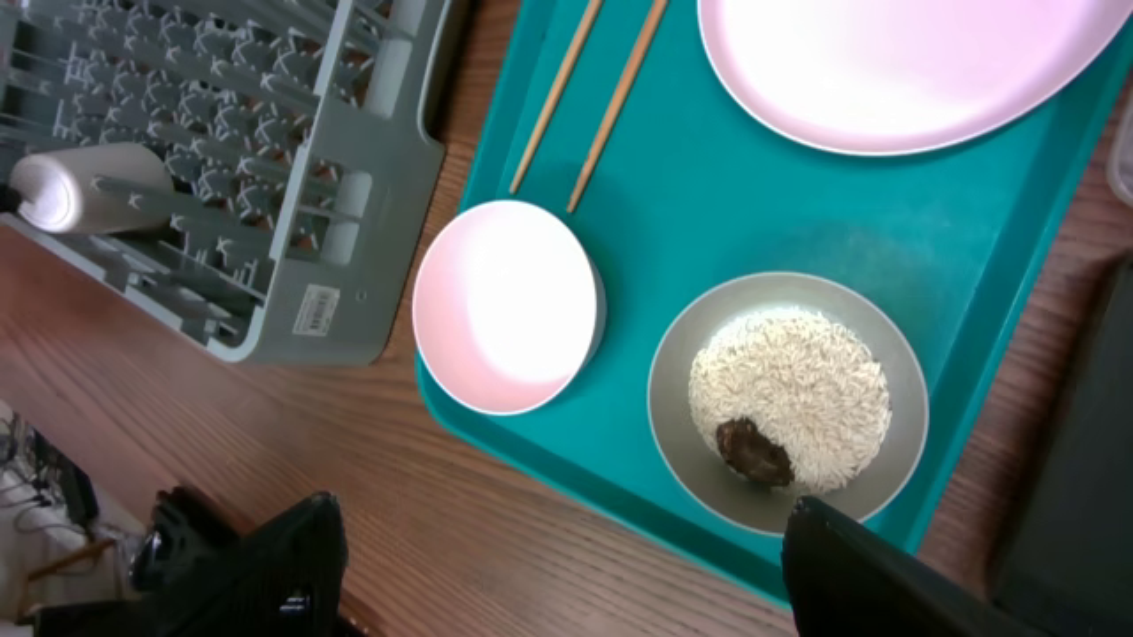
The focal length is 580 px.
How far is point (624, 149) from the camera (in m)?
0.341
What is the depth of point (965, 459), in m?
0.267
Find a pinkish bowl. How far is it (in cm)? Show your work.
Location: (508, 299)
Edge pixels: (435, 377), (574, 238)
Size in the image = √((574 − 435)² + (377 − 238)²) = 197 px
Physical size ≈ 11.6 cm
Depth = focal length × physical size / size in the image = 580 × 11.6 / 197 = 34.2 cm
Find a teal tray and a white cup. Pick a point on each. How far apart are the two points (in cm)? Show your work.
Teal tray: pixel (717, 204), depth ≈ 31.7 cm
White cup: pixel (64, 206), depth ≈ 42.2 cm
Difference in the image plane ≈ 45.6 cm
Depth difference = 42.2 − 31.7 = 10.5 cm
Distance = √(difference in the image plane² + depth difference²) = √(45.6² + 10.5²) = 46.8 cm
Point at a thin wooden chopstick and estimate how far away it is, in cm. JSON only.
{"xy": [647, 34], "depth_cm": 33.4}
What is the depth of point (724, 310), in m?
0.295
